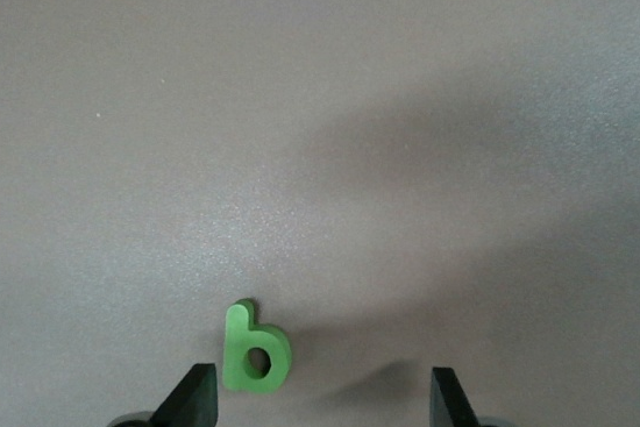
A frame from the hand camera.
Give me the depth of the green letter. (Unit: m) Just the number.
0.165
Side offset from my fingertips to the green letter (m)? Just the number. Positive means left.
+0.028
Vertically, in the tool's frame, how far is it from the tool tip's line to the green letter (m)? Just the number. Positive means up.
+0.021
